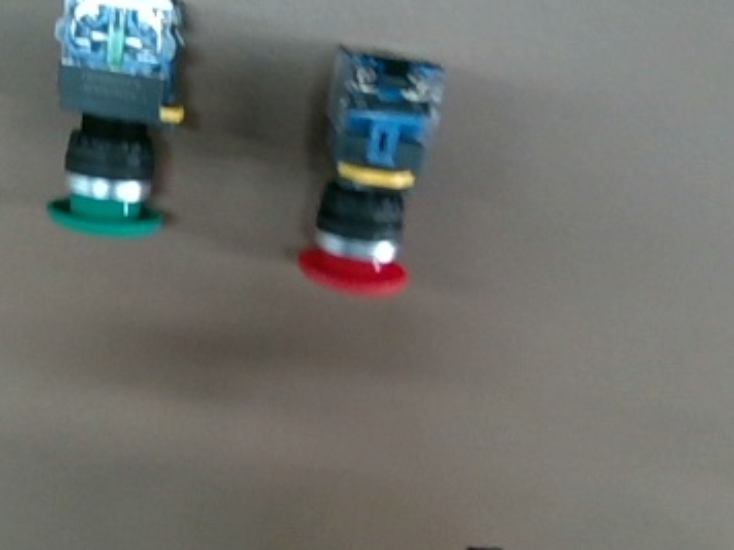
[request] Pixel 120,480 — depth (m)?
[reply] 0.320
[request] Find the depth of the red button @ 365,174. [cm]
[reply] 24.9
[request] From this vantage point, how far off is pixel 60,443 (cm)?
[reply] 31.1
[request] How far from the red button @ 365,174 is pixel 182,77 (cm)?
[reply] 7.4
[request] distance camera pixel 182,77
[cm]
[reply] 26.7
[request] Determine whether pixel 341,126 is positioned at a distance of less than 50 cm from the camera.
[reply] yep
